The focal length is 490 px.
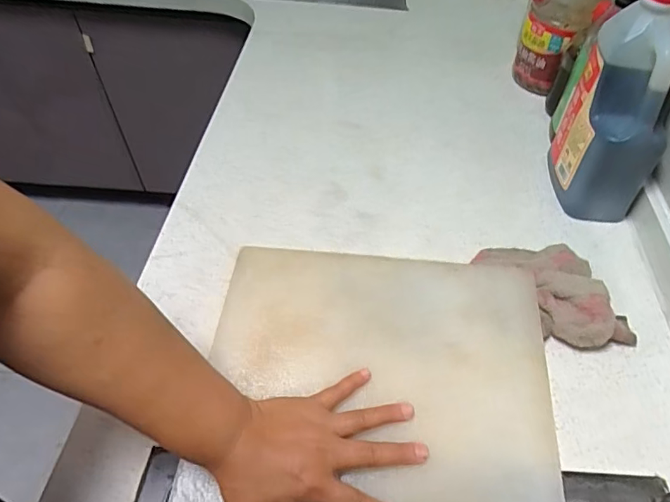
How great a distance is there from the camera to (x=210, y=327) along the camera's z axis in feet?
1.70

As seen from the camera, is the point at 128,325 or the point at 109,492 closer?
the point at 128,325

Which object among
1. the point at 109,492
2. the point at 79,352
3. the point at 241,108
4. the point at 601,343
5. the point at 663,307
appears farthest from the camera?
the point at 241,108

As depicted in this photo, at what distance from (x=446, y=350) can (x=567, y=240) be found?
9.09 inches

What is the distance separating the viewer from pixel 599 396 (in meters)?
0.47

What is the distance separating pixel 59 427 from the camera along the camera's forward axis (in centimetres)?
127.4

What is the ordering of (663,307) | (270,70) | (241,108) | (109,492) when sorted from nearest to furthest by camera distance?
1. (109,492)
2. (663,307)
3. (241,108)
4. (270,70)

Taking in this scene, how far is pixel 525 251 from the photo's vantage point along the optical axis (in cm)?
55.5

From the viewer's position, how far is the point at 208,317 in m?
0.52

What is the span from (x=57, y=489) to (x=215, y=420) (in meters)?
0.16

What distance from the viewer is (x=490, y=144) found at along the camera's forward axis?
723 mm

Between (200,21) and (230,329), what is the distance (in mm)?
1034

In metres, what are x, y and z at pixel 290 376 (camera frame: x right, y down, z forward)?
(-0.038, 0.111, 0.459)

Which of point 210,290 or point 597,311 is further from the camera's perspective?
point 210,290

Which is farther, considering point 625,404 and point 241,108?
point 241,108

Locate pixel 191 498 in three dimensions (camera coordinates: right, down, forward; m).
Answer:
(-0.110, 0.190, 0.412)

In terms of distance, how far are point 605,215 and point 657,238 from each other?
64mm

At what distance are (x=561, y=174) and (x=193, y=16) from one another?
3.424 feet

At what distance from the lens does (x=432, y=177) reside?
2.125 feet

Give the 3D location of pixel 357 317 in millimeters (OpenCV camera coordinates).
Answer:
(23, 63, 484)

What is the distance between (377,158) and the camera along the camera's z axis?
2.146ft

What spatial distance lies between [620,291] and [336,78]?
1.731 feet

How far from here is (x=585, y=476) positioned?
0.42m
